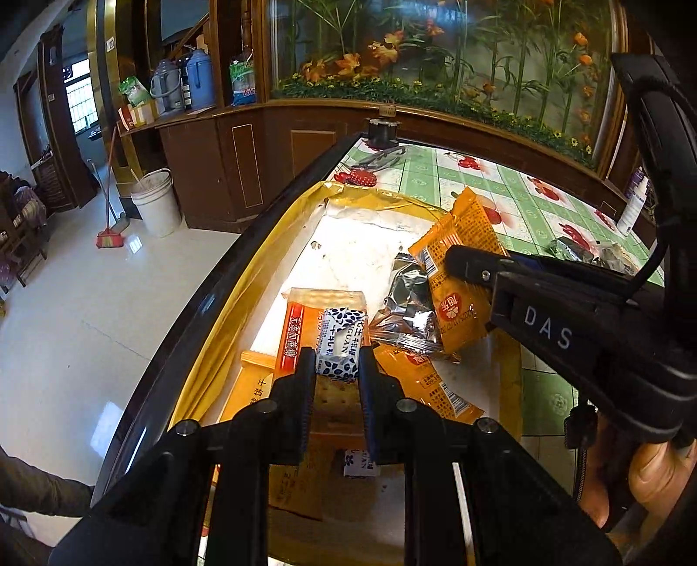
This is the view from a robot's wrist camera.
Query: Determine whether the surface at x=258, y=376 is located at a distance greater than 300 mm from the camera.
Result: no
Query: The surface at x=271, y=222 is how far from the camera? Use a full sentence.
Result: The camera depth at the surface at x=271, y=222 is 284 mm.
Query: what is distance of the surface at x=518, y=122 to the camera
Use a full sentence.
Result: The camera is separated from the surface at x=518, y=122 by 857 mm.
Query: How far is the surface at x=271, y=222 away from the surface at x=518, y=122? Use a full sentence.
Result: The actual distance between the surface at x=271, y=222 and the surface at x=518, y=122 is close to 1287 mm.
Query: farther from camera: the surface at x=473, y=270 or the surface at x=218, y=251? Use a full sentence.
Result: Of the surface at x=473, y=270 and the surface at x=218, y=251, the camera is farther from the surface at x=218, y=251.
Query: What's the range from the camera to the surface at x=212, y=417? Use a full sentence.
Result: Looking through the camera, the surface at x=212, y=417 is about 133 mm away.
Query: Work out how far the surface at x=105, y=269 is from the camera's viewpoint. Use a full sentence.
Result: The estimated depth of the surface at x=105, y=269 from the camera is 1307 mm.
